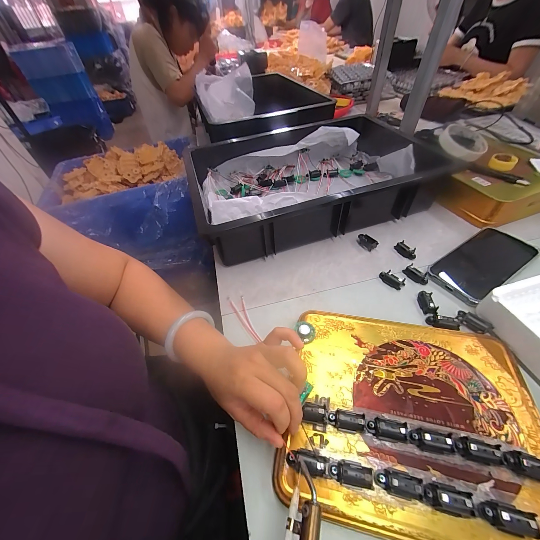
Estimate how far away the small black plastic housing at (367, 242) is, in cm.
41.5
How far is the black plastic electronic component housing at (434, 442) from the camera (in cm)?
21.7
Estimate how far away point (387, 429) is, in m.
0.22
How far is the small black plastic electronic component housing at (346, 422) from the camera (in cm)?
23.2
